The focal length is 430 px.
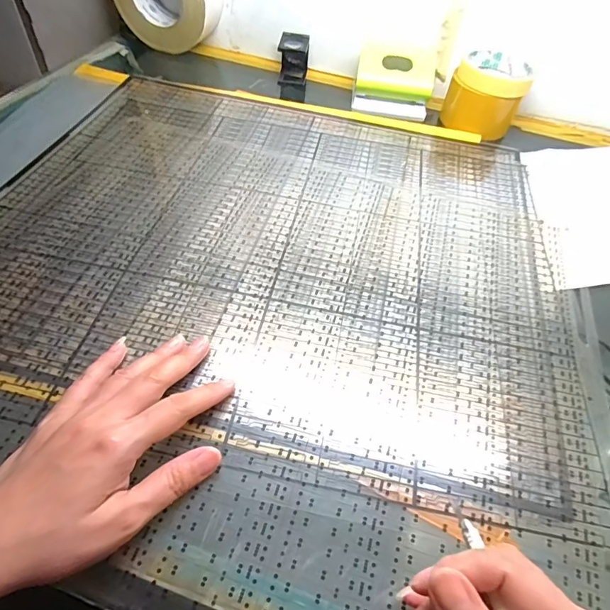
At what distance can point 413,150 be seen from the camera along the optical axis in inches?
20.33

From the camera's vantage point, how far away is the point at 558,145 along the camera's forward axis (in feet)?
1.87

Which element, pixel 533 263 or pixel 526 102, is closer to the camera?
pixel 533 263

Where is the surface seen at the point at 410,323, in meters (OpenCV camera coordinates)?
(0.085, 0.015, 0.345)

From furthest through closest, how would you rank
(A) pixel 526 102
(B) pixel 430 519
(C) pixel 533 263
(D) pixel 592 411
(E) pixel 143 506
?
(A) pixel 526 102
(C) pixel 533 263
(D) pixel 592 411
(B) pixel 430 519
(E) pixel 143 506

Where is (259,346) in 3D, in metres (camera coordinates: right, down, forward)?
(-0.034, 0.031, 0.318)

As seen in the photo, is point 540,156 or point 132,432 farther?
point 540,156

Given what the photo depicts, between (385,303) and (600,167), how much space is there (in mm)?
386

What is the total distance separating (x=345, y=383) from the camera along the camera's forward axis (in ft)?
1.00

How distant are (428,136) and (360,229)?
218mm

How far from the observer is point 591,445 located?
0.29m

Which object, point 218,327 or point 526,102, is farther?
point 526,102

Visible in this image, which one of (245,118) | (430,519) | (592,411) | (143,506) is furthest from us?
(245,118)

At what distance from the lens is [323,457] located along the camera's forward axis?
0.889 ft

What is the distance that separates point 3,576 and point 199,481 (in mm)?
97

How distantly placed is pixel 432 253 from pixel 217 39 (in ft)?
1.67

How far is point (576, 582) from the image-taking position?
0.24 meters

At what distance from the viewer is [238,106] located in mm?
552

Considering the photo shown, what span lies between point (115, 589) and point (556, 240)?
1.504ft

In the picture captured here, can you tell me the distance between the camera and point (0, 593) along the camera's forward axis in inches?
7.68

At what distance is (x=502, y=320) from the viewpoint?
35.5 centimetres

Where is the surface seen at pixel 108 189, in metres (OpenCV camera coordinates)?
(-0.196, -0.115, 0.426)

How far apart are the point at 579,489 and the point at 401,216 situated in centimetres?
27.3
